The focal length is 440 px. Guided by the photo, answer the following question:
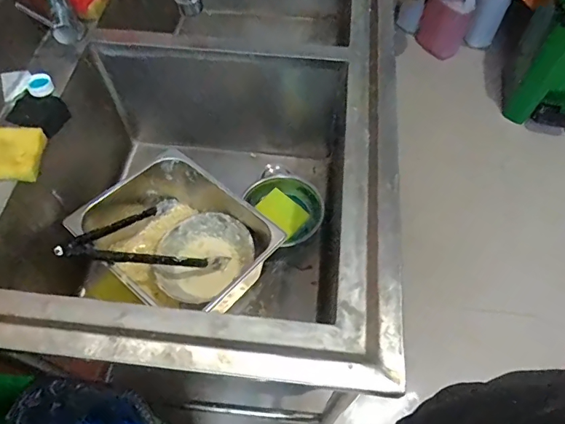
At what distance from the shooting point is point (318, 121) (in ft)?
3.364

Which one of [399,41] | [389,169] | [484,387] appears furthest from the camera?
[399,41]

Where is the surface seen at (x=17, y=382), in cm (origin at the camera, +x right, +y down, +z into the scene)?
(-46.3, 29.7, 77.3)

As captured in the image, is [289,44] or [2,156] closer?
[2,156]

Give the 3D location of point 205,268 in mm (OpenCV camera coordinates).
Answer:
(-157, 115, 902)

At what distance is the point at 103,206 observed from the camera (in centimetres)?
87.4

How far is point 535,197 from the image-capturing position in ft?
5.379

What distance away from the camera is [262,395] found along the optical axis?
124.7 centimetres

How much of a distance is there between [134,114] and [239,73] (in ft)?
0.890

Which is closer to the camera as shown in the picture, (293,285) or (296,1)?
(293,285)

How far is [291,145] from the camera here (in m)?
1.088

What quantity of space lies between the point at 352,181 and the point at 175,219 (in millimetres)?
474

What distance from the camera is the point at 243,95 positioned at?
3.312ft

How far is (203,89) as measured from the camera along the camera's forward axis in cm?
99.2

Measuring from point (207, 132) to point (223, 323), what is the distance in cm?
62.8

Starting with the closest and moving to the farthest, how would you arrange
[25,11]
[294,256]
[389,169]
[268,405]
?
1. [389,169]
2. [25,11]
3. [294,256]
4. [268,405]

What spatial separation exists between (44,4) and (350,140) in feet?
1.931

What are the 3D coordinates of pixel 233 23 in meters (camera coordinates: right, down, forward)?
(-0.162, -0.621, 1.459)

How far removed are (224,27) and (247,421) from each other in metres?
1.232

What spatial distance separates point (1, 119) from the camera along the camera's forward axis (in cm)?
75.1

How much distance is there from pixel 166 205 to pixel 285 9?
0.766 m

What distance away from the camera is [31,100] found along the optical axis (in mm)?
773

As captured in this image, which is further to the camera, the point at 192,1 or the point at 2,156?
the point at 192,1
